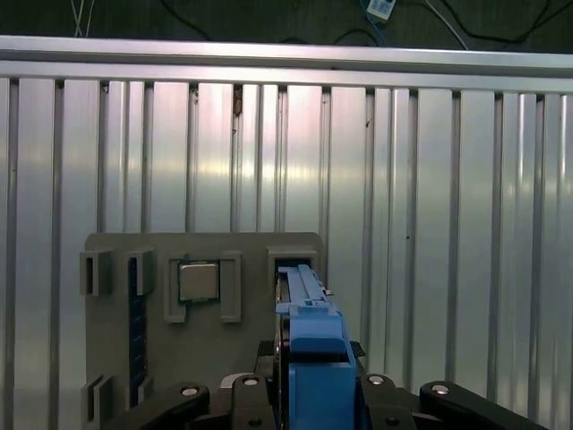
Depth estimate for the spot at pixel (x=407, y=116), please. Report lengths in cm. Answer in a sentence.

Relative to the camera, the spot at pixel (x=407, y=116) sits at a depth of 32.4 centimeters.

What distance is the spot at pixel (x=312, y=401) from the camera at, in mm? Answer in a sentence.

From the viewpoint of this photo, the spot at pixel (x=312, y=401) is 109 millimeters away.

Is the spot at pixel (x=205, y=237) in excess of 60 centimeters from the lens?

no

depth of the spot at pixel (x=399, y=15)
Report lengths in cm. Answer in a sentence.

Along the camera's viewing axis, the spot at pixel (x=399, y=15) is 116.6 centimeters out.

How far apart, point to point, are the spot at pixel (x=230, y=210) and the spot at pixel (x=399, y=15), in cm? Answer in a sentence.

The vector from the spot at pixel (x=230, y=210) to the spot at pixel (x=399, y=15) has a length of 115.9 centimeters.

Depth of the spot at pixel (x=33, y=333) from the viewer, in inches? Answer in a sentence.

In camera coordinates, the spot at pixel (x=33, y=333) has a depth of 12.4 inches.

